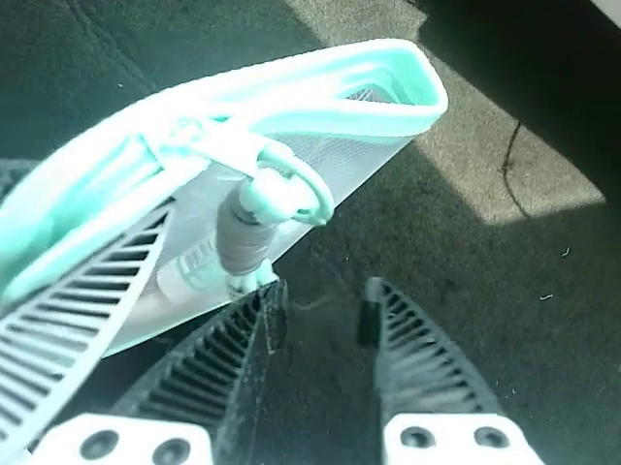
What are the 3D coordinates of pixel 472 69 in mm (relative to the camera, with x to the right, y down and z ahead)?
(114, -124, 333)

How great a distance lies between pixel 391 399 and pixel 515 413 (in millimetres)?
276

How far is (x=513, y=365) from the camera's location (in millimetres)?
311

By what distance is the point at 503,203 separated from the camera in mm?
325

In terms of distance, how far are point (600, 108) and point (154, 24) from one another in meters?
0.340

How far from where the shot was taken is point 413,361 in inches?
3.53

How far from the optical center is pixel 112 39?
1.032 ft

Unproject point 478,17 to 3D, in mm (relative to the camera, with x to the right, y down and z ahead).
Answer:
(121, -166, 338)

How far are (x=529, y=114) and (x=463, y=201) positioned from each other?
0.086 meters

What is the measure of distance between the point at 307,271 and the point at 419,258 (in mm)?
82

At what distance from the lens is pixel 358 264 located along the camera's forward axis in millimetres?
311

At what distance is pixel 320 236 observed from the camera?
12.22 inches

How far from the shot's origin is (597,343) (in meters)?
0.317

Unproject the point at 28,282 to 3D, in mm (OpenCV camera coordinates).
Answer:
(-69, 12, 104)

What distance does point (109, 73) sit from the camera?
312mm

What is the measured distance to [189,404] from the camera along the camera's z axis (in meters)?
0.084

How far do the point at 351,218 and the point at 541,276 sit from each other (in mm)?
145

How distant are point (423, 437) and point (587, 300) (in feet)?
1.004
